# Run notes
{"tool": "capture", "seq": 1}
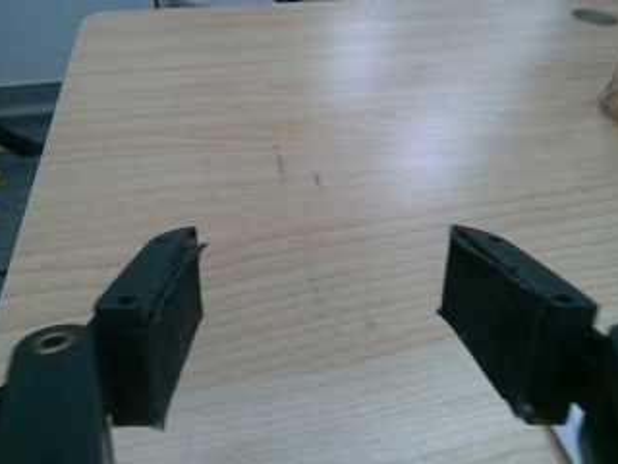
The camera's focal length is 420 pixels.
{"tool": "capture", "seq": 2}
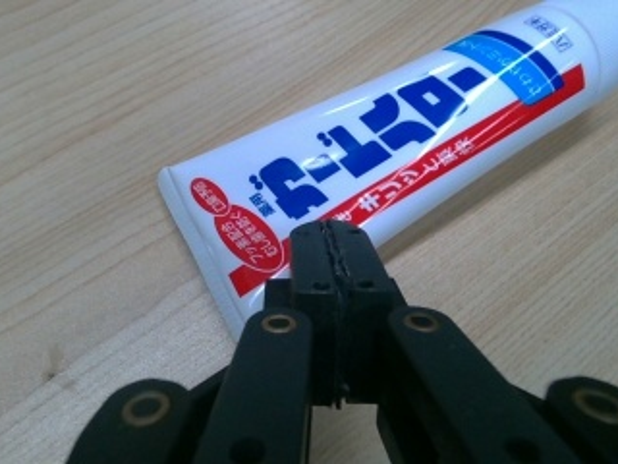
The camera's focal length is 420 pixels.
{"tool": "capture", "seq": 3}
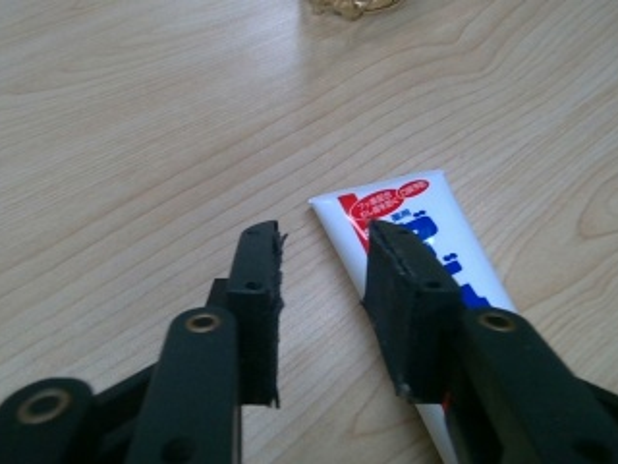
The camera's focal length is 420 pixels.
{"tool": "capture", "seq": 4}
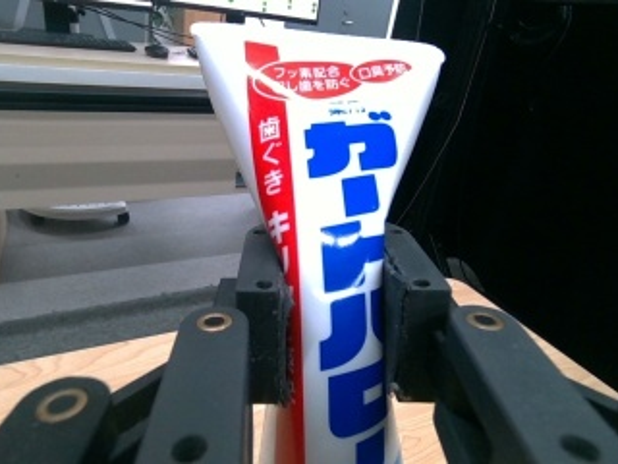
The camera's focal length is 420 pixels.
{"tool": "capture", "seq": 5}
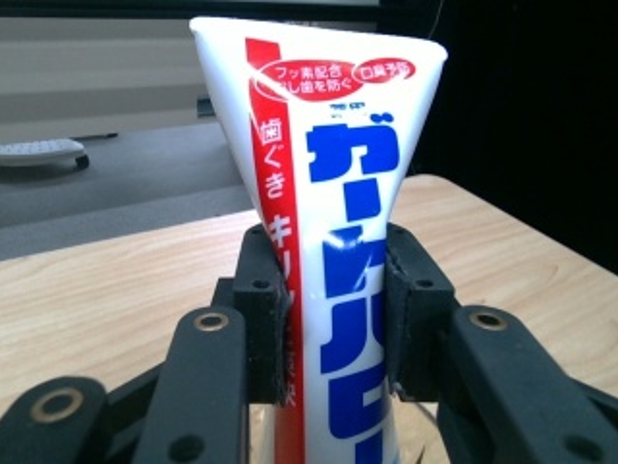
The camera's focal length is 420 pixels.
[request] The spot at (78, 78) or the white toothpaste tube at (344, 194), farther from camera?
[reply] I'd go with the spot at (78, 78).
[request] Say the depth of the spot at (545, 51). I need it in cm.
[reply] 107.5 cm from the camera.
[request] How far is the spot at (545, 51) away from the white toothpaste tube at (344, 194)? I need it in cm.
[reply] Around 122.7 cm, point to point.
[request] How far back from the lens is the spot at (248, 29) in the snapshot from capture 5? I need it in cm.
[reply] Approximately 8.6 cm.
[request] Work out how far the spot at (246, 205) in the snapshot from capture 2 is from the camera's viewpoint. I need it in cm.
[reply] Maybe 11.8 cm.
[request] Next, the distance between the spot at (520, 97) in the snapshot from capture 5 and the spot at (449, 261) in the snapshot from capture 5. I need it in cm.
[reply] Best guess: 99.3 cm.
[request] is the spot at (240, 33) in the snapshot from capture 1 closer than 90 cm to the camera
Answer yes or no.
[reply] yes
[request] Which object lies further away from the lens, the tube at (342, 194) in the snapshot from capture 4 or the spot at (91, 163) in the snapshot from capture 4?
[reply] It's the spot at (91, 163) in the snapshot from capture 4.
